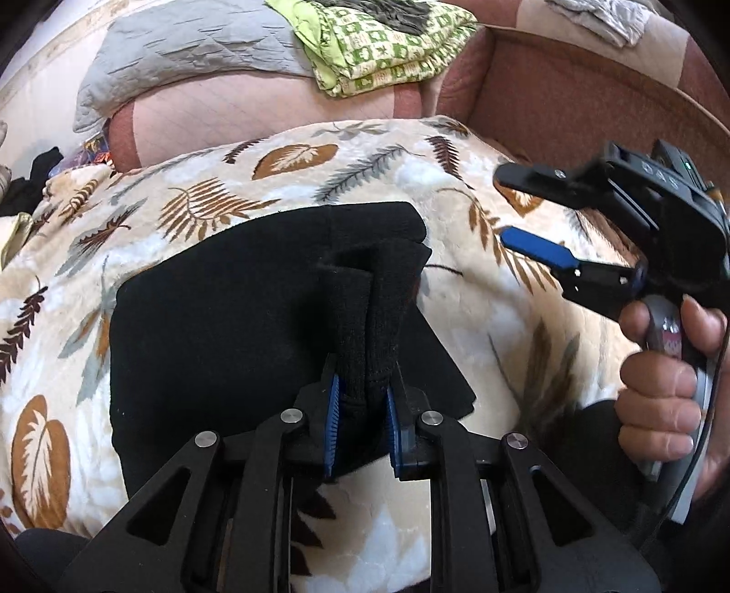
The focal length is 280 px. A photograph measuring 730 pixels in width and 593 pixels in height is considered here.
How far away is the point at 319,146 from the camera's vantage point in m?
0.437

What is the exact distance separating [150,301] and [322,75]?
57.5 centimetres

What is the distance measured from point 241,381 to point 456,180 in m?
0.299

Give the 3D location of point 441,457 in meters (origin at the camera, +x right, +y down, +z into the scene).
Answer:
(0.020, 0.040, 0.061)

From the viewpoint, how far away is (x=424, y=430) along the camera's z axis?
0.233ft

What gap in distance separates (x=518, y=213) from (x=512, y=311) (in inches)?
7.79

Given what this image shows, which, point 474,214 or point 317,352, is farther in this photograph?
point 474,214

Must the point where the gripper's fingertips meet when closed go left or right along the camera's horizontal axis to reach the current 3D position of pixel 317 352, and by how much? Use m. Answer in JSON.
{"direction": "left", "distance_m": 0.022}

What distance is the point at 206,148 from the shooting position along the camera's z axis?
0.467 meters

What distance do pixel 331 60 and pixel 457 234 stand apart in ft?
1.572

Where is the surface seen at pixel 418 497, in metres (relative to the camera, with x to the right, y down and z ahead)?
(0.032, 0.112, 0.127)

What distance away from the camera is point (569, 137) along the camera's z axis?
40.7 cm

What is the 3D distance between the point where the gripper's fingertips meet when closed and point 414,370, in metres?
0.042

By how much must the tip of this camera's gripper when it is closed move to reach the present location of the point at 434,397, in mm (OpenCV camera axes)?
(39, 17, 8)

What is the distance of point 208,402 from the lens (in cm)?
11.7

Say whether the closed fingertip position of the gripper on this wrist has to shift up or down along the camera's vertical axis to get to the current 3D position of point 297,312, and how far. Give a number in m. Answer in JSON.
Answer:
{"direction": "up", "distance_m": 0.028}

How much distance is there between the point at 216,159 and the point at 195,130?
17.7 cm

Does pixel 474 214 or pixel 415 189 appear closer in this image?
pixel 474 214

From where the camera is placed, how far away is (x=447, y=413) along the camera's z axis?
5.27 inches

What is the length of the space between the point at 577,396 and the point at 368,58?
638 mm

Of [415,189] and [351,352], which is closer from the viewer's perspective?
[351,352]

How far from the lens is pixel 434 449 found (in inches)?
2.66

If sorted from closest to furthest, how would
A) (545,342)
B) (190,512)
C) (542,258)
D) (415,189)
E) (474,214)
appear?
(190,512)
(542,258)
(545,342)
(474,214)
(415,189)

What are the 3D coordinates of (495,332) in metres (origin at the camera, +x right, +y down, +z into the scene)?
(0.102, 0.026, 0.197)

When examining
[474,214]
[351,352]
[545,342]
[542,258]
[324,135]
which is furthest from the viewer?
[324,135]

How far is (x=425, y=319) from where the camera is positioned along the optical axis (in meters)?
0.206

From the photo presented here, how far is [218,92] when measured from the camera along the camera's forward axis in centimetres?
42.7
